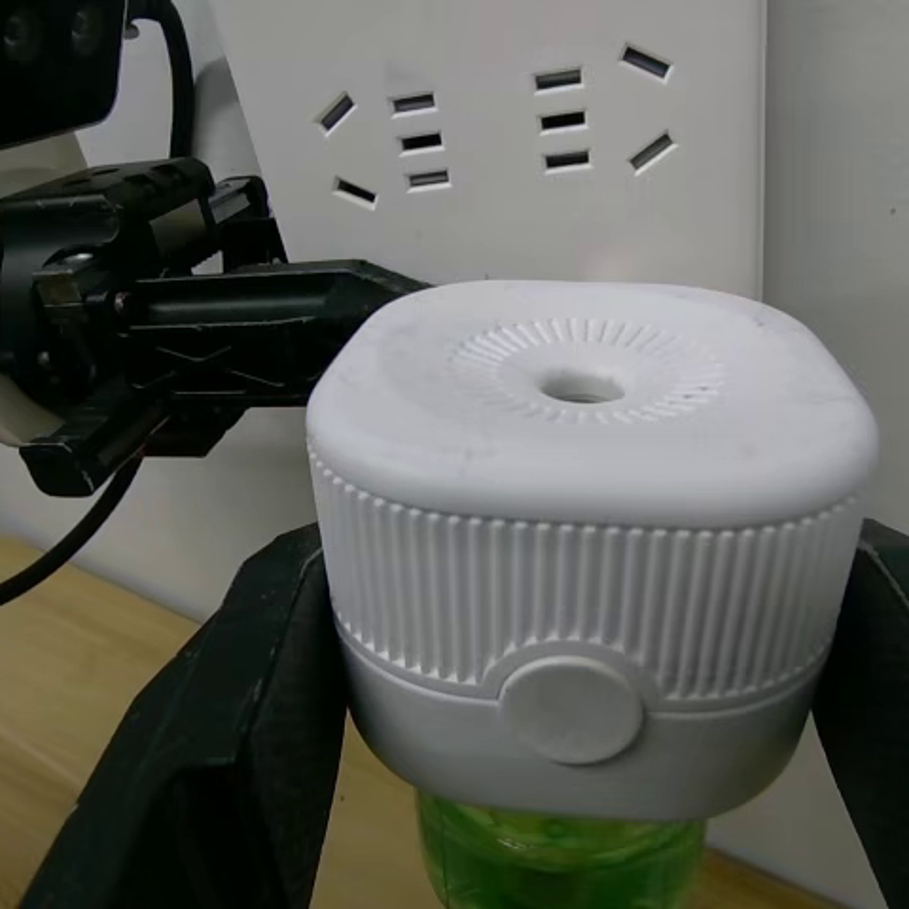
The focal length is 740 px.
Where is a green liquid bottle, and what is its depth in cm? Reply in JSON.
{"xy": [552, 841], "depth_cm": 8.2}
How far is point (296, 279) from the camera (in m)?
0.123
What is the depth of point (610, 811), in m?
0.073
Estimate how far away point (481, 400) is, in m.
0.072
